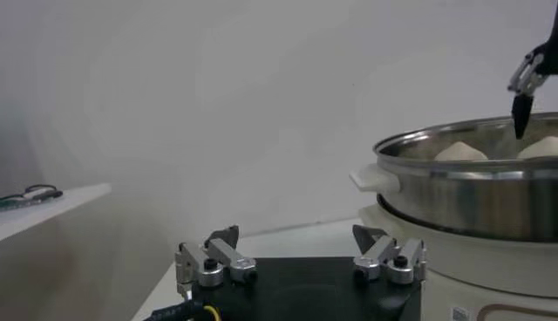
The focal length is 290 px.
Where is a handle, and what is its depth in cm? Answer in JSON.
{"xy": [372, 179], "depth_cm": 33.5}
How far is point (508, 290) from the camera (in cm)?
25.3
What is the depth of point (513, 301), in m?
0.25
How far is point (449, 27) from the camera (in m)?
0.64
